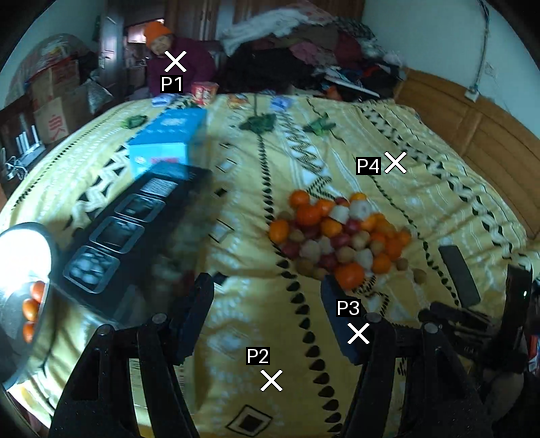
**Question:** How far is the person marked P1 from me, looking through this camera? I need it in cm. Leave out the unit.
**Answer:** 91.3

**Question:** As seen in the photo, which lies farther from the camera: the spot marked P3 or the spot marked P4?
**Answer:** spot marked P4

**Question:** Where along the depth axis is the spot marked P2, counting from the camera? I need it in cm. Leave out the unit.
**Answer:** 16.9

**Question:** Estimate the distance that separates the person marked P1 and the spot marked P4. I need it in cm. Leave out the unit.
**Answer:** 136.3

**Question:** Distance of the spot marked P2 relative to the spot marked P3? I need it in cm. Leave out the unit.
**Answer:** 16.1

